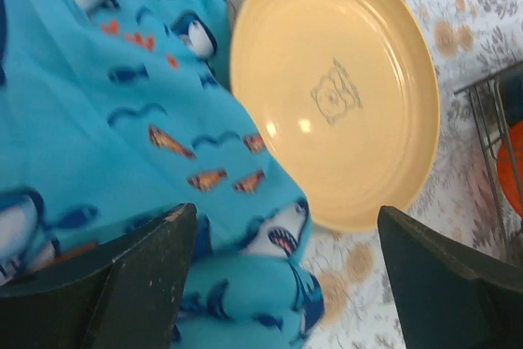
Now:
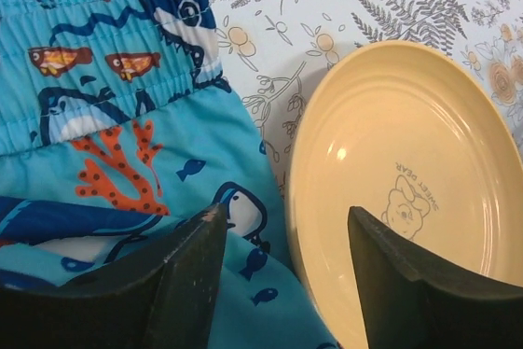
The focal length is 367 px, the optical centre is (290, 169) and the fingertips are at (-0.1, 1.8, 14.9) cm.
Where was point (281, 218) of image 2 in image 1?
[227, 56]
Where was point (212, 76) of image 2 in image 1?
out of view
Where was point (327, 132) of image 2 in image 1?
[274, 9]
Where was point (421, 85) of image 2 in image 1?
[368, 6]
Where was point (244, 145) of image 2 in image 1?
out of view
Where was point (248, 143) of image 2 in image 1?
out of view
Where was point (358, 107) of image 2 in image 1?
[307, 2]
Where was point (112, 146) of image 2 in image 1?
out of view
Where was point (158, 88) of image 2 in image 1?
out of view
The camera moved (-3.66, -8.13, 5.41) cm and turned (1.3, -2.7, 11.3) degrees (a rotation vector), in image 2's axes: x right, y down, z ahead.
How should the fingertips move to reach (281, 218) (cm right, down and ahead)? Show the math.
Match in image 1: (227, 56)
Lens distortion: small
Without the rotation = (227, 56) rotated by (-1.3, 2.7, -11.3) degrees = (225, 78)
Shift in y = 78 − 218 = -140 px
Pixels from centre = 78 − 169 = -91 px
Depth = (focal length × move down − pixels from centre × move ahead) ÷ shift = (367 × (-8.13) − (-91) × 5.41) ÷ (-140) = (-2983.71 − (-492.31)) ÷ (-140) = -2491.4 ÷ (-140) = 17.8 cm
Right of the camera = (x − centre x) × depth ÷ focal length = (281 − 290) × 17.8 ÷ 367 = -0.4 cm
Down from the camera = (y − centre y) × depth ÷ focal length = (218 − 169) × 17.8 ÷ 367 = 2.4 cm
From the fingertips = (right, down, depth) − fingertips = (-0.4, 2.4, 17.8) − (-0.1, 1.8, 14.9) = (-0.3, 0.6, 2.9) cm
Would closing now pinch that exact spot? no
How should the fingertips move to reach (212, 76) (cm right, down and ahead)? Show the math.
Match in image 1: out of view, so can't triangulate
Depth by eye ≈ 14.9 cm
Right of the camera = (x − centre x) × depth ÷ focal length = (212 − 290) × 14.9 ÷ 367 = -3.2 cm
Down from the camera = (y − centre y) × depth ÷ focal length = (76 − 169) × 14.9 ÷ 367 = -3.8 cm
From the fingertips = (right, down, depth) − fingertips = (-3.2, -3.8, 14.9) − (-0.1, 1.8, 14.9) = (-3.1, -5.6, 0.0) cm
Would closing now pinch that exact spot? no
